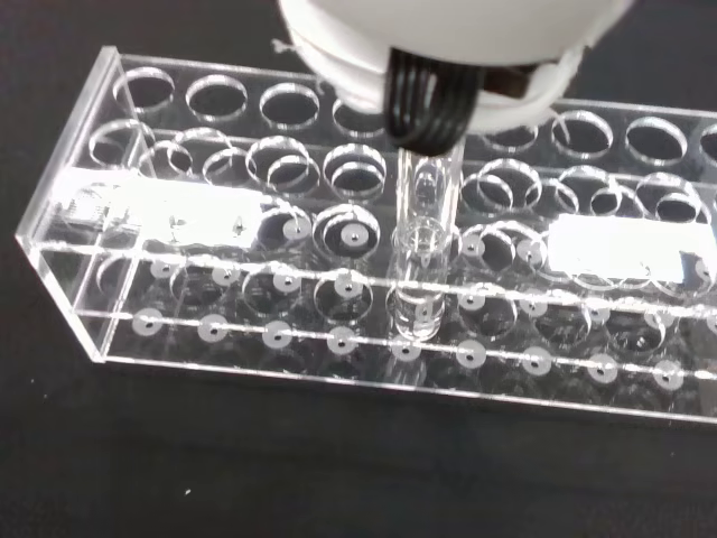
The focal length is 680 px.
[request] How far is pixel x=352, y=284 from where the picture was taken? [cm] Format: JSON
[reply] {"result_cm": 25.7}
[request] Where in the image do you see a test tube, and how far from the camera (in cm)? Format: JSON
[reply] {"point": [424, 252], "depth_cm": 20.0}
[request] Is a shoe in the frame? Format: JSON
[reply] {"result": false}
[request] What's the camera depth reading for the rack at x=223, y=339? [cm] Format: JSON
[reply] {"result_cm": 25.0}
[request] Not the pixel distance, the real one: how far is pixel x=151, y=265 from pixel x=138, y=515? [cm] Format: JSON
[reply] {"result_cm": 8.9}
